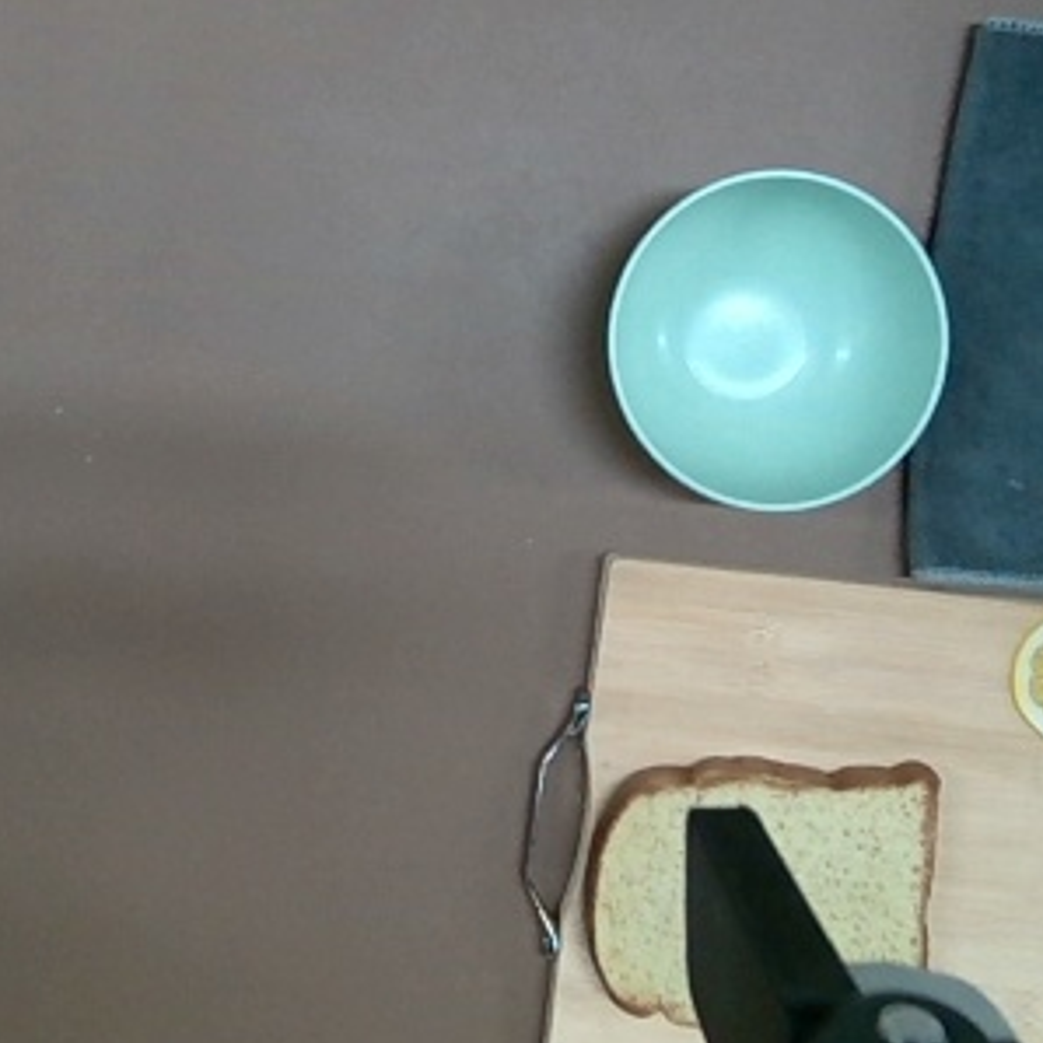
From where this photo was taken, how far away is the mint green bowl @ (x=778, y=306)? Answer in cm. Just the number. 56.8
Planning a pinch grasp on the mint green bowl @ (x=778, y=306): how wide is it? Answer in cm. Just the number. 13.1
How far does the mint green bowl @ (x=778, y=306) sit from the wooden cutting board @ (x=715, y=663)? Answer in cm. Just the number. 15.3
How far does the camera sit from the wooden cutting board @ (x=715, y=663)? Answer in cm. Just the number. 57.3
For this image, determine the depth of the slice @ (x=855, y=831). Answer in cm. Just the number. 57.2
